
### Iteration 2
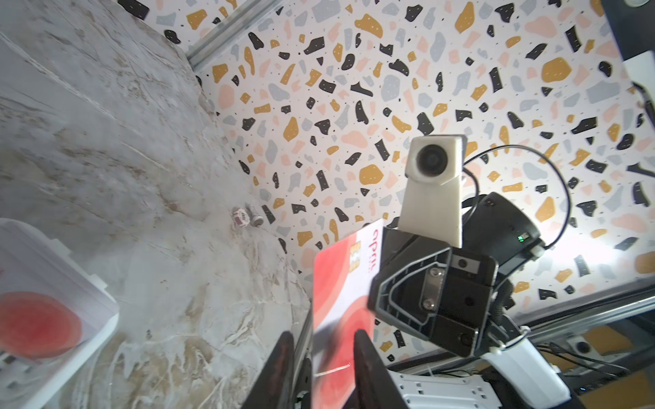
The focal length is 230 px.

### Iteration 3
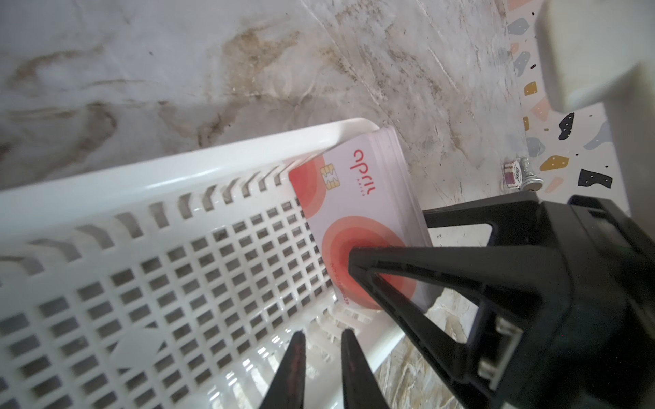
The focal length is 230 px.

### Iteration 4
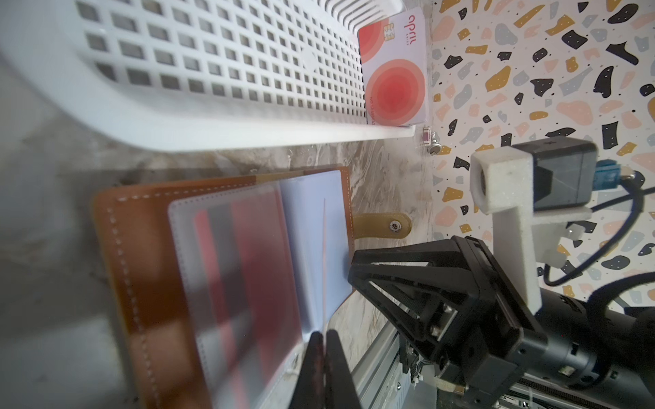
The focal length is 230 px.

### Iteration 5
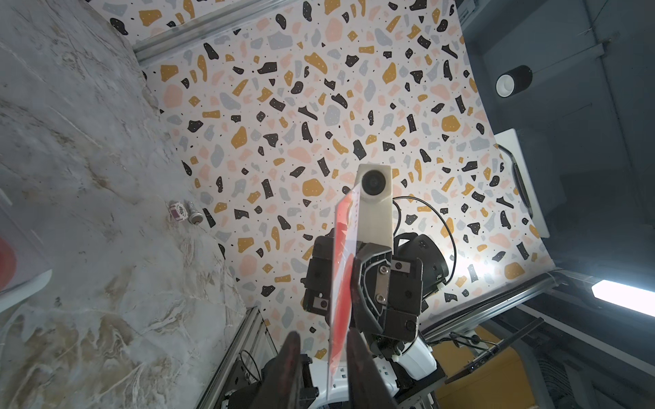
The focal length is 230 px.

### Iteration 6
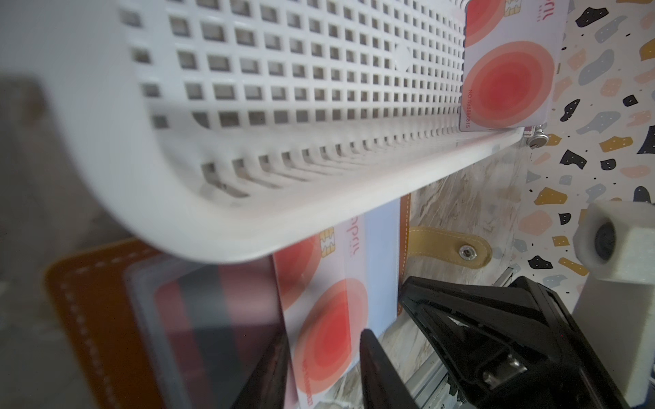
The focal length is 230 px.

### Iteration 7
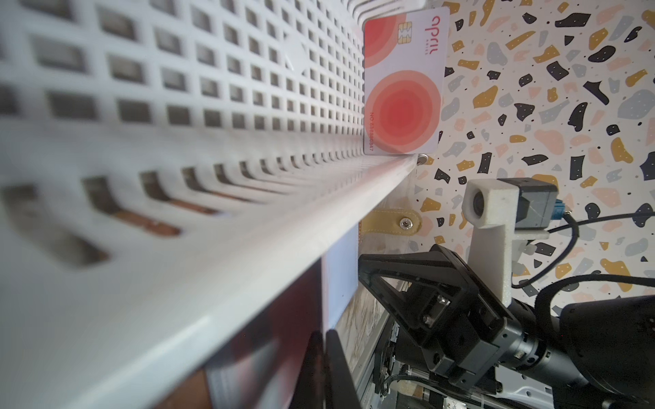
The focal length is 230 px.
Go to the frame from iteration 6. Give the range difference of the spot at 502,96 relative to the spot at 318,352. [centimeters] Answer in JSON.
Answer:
{"value_cm": 6.7}
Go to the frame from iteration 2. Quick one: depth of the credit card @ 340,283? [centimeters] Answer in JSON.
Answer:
{"value_cm": 9.3}
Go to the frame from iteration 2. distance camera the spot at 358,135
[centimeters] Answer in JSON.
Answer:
{"value_cm": 63.4}
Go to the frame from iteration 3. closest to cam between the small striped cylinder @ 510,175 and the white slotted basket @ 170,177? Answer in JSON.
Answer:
{"value": "white slotted basket"}
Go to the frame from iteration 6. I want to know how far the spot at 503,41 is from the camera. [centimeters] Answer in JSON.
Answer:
{"value_cm": 16.5}
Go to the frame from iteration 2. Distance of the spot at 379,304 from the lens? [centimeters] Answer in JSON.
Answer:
{"value_cm": 12.2}
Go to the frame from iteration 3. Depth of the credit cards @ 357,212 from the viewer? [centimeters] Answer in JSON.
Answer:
{"value_cm": 11.5}
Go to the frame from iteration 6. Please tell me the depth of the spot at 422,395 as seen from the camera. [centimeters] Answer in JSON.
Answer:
{"value_cm": 26.1}
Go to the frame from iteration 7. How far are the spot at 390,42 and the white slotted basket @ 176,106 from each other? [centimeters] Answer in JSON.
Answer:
{"value_cm": 16.2}
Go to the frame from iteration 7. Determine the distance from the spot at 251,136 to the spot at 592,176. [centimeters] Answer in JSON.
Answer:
{"value_cm": 79.5}
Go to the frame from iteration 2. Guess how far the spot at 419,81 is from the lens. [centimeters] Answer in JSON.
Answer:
{"value_cm": 59.5}
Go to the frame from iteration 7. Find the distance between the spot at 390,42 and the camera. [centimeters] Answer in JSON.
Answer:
{"value_cm": 16.3}
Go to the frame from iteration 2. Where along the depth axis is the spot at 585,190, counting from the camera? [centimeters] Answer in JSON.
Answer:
{"value_cm": 58.4}
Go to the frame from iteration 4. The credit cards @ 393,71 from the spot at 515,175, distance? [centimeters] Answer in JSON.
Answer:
{"value_cm": 14.8}
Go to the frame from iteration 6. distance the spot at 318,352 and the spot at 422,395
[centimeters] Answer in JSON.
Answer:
{"value_cm": 23.3}
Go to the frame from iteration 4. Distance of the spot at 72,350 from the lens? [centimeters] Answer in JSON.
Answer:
{"value_cm": 6.6}
